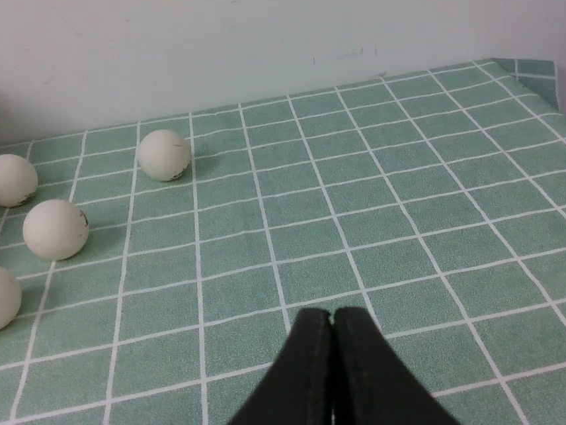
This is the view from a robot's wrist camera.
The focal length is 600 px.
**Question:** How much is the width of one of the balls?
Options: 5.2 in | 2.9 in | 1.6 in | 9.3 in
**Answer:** 1.6 in

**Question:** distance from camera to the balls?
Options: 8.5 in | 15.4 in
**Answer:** 15.4 in

